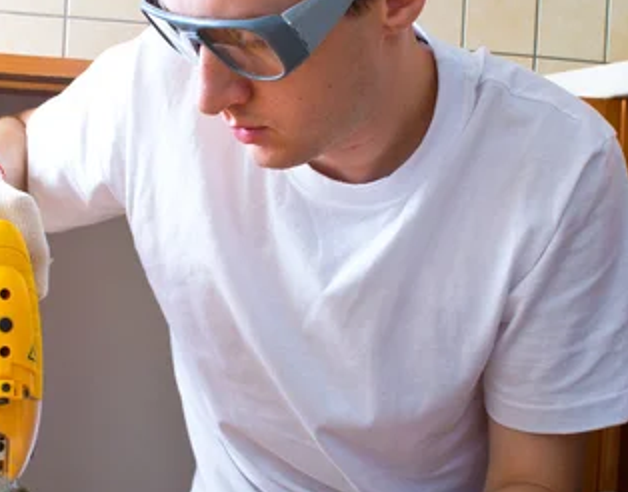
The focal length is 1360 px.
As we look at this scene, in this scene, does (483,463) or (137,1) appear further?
(137,1)

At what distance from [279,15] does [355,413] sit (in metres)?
0.37

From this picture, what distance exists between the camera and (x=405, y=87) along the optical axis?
1207mm

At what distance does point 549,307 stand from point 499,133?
0.52ft

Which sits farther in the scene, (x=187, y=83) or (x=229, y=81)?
(x=187, y=83)

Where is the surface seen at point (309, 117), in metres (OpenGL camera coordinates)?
(0.00, 0.10, -1.08)

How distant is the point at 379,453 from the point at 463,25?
53.9 inches

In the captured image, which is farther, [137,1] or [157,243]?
[137,1]

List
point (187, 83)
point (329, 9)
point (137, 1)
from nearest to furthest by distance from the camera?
1. point (329, 9)
2. point (187, 83)
3. point (137, 1)

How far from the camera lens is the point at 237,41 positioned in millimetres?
1010

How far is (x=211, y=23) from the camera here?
970 mm

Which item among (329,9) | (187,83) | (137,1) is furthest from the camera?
(137,1)

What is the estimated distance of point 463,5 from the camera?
2.43 metres

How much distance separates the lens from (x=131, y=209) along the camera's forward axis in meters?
1.25

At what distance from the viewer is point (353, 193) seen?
3.88 feet

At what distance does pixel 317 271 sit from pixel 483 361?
0.16m

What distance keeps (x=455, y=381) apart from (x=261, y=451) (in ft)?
0.65

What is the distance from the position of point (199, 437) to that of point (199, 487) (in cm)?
7

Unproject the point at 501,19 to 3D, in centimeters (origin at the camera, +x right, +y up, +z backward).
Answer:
(34, 41, -245)

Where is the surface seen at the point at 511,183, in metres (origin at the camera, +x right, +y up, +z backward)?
(0.17, 0.05, -1.17)

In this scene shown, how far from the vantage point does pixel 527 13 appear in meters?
2.47

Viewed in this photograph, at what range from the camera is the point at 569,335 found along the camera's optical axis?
1159 mm

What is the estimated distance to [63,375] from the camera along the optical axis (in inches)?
77.0
